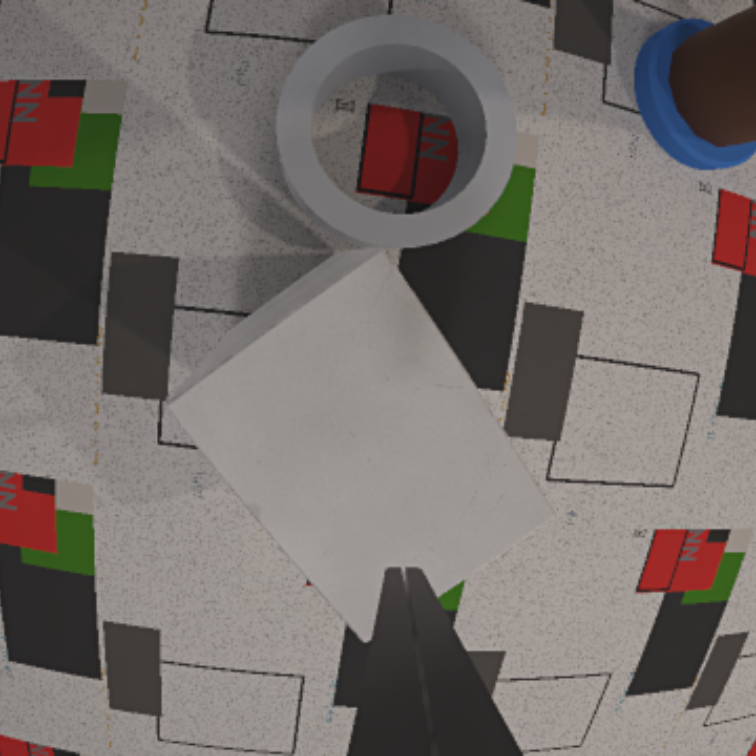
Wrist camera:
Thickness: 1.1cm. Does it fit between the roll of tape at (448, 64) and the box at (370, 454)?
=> No
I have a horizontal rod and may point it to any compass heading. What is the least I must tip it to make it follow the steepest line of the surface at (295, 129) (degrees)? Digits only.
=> 0
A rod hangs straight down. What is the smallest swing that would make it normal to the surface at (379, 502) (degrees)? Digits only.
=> 0
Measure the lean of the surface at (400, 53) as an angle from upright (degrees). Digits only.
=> 1
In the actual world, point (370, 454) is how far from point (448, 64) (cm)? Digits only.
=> 18.4
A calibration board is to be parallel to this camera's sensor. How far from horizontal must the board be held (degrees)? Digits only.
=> 14
